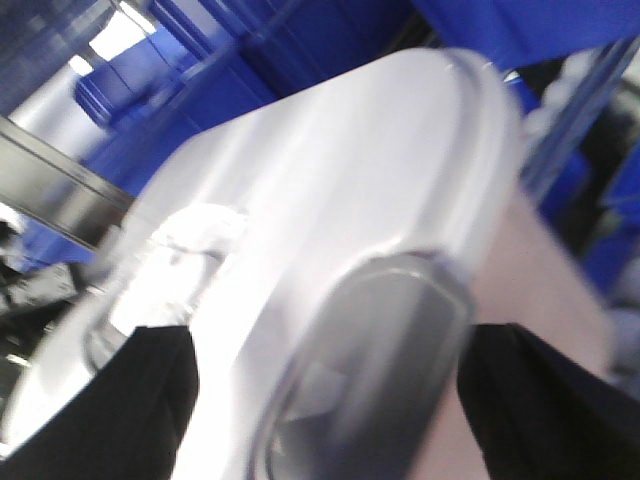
the grey handle at (x=380, y=371) depth from viewpoint: 0.12 meters
the lid at (x=330, y=170) z distance from camera: 0.20 meters
3D distance between the lid at (x=330, y=170) and the grey handle at (x=380, y=371): 0.10 meters
lens-to-spot at (x=54, y=454) distance: 0.07 meters
direct distance the spot at (x=419, y=414)–the spot at (x=402, y=165): 0.08 meters
